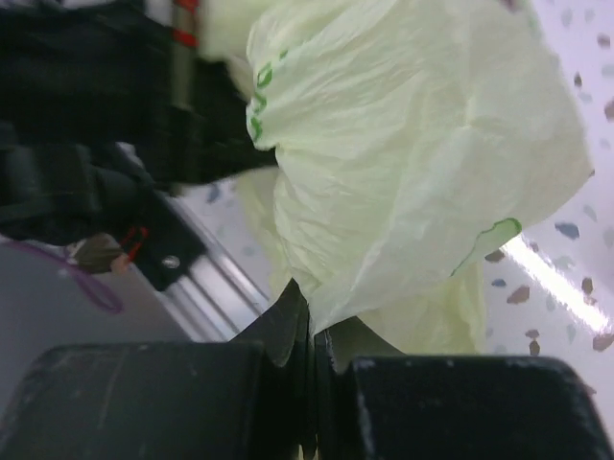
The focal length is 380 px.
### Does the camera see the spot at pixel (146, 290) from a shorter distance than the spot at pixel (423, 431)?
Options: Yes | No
No

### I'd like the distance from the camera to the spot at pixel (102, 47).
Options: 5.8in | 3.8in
5.8in

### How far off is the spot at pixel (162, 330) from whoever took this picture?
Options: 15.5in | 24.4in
15.5in

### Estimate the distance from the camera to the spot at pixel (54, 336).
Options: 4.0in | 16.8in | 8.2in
16.8in

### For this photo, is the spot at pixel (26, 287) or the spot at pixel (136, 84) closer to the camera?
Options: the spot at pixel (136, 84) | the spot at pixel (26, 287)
the spot at pixel (136, 84)

